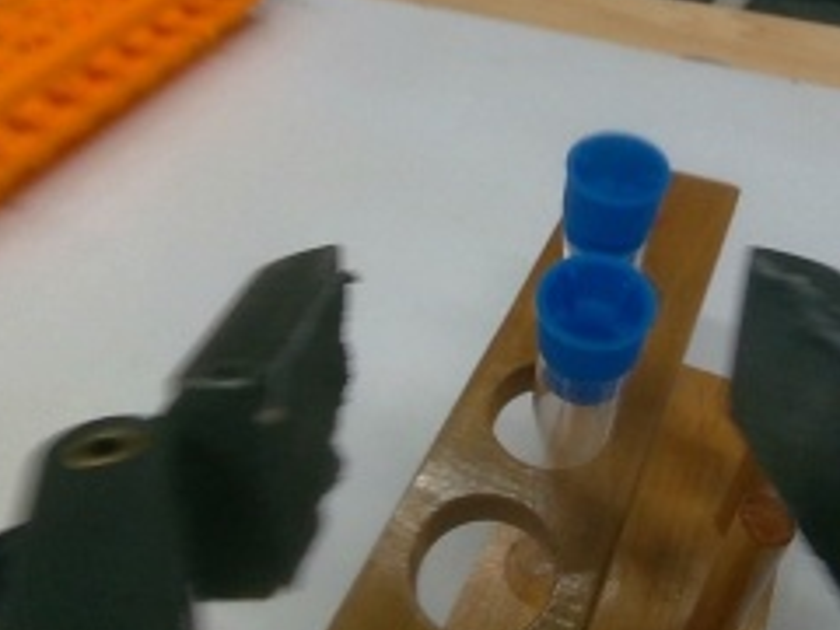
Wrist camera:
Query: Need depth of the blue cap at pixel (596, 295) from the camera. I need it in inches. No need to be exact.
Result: 4 in.
